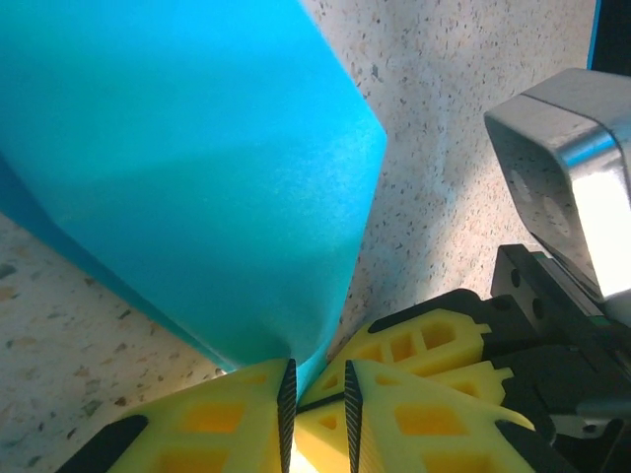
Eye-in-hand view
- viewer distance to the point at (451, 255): 0.203 metres
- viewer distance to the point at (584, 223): 0.073 metres
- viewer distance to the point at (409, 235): 0.162 metres
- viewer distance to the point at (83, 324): 0.070 metres
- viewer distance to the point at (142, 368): 0.081 metres
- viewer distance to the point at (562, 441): 0.101 metres
